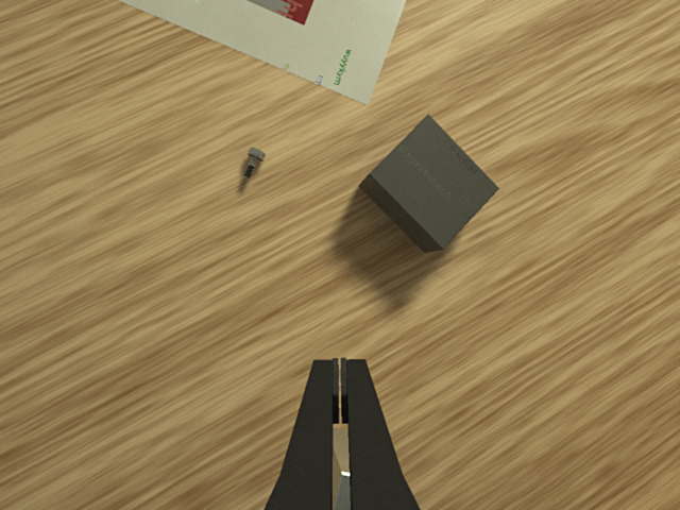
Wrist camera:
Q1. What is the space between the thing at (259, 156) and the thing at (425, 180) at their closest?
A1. 7 cm

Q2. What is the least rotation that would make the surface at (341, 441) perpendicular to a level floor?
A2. 0 deg

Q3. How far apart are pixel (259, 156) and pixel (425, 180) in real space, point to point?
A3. 12 cm

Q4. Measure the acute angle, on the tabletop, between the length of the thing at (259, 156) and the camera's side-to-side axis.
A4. 68 deg

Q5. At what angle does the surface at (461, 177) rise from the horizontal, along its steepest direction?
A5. 0 deg

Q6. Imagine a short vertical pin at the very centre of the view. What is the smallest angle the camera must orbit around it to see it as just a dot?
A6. 9 deg

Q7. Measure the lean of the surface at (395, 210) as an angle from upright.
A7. 1 deg

